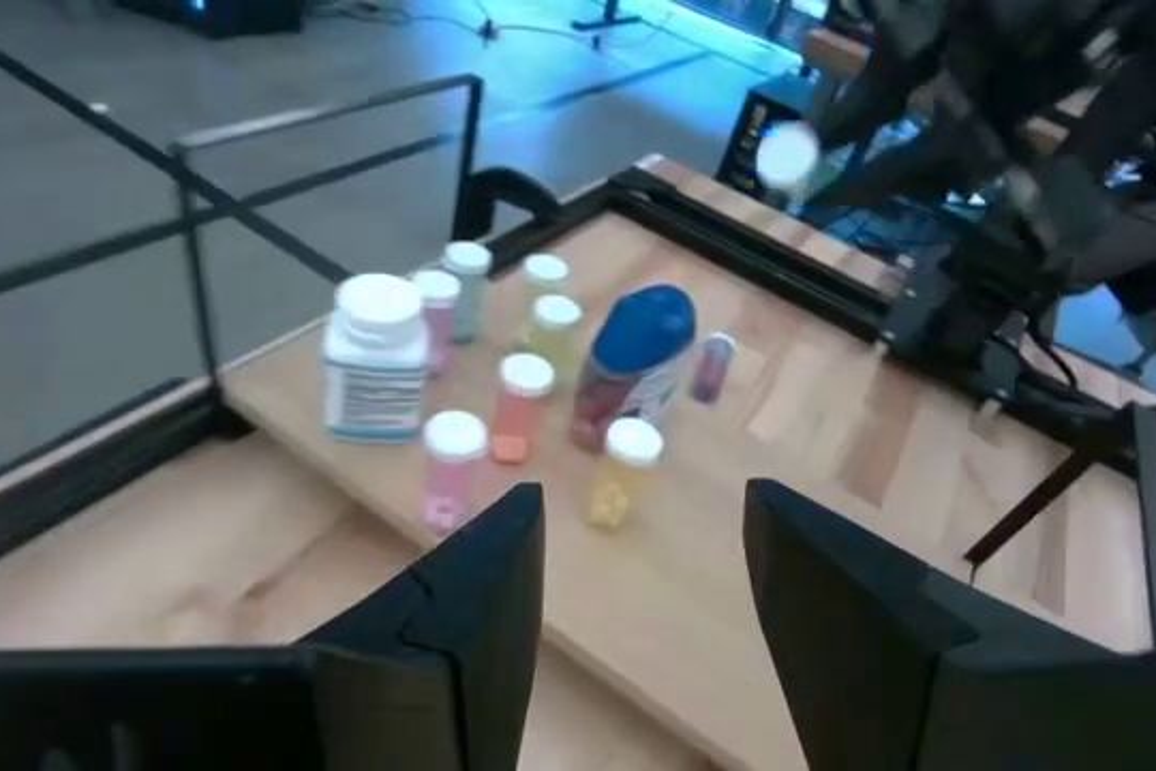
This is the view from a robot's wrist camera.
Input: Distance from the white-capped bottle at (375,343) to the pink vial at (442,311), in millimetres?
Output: 66 mm
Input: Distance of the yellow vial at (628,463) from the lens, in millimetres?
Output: 325 mm
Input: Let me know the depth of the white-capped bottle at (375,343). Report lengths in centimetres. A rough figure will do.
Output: 32 cm
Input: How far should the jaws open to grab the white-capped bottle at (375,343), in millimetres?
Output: 48 mm
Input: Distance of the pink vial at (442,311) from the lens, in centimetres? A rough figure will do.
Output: 38 cm
